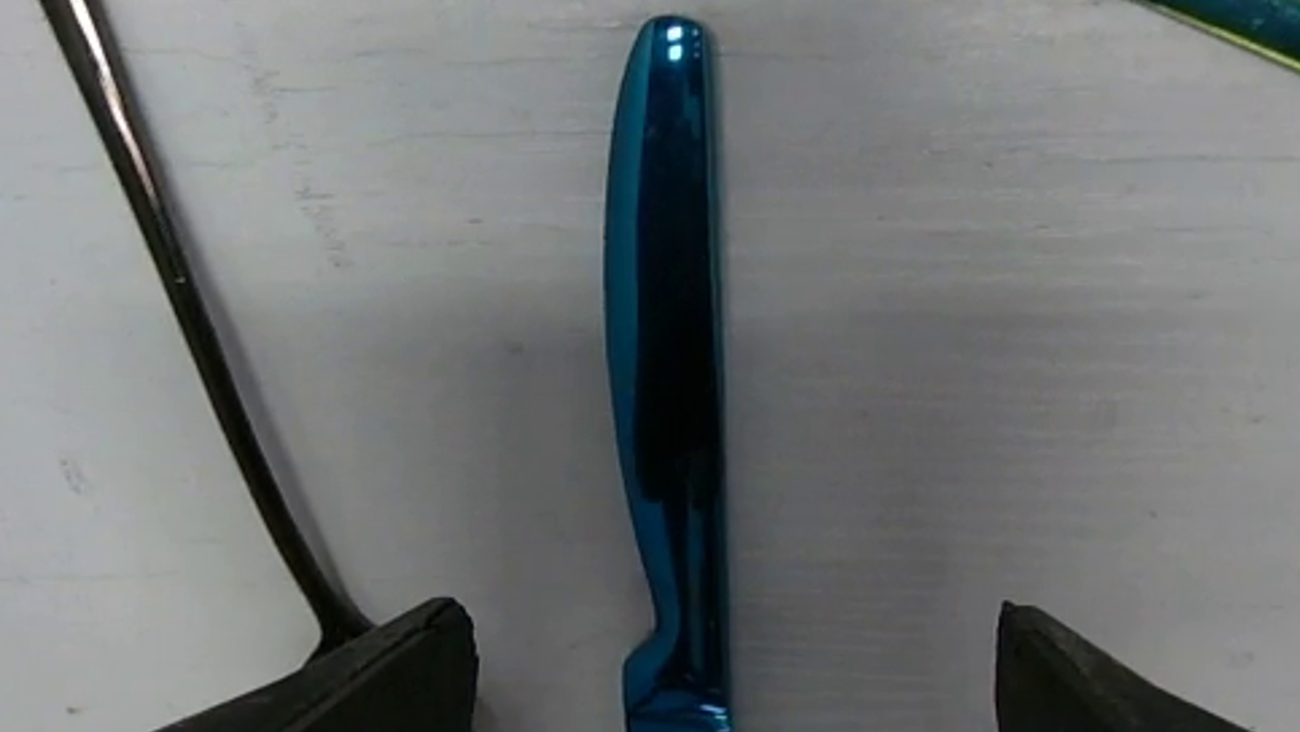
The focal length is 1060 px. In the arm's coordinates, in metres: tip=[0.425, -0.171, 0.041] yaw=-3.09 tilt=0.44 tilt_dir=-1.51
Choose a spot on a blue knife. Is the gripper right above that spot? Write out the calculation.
Blue knife: at (660, 216)
Going straight down, the gripper lands at: (738, 538)
Error right in the image: about -0.009 m
Error up in the image: about 0.053 m
Image right, in the arm's axes = (cos(yaw), sin(yaw)) = (cos(-3.09), sin(-3.09)) = (-0.999, -0.052)
Image up, in the arm's axes = (-sin(yaw), cos(yaw)) = (0.052, -0.999)
Move = error right * image right + error up * image up = -0.009 * (-0.999, -0.052) + 0.053 * (0.052, -0.999) = (0.012, -0.052) m
Target = tip + move = (0.425, -0.171) + (0.012, -0.052) = (0.437, -0.223) m
Distance to move = sqrt(0.012^2 + (-0.052)^2) = 0.053 m
Lined up (within 0.02 m)? 0.053 >= 0.02, so no
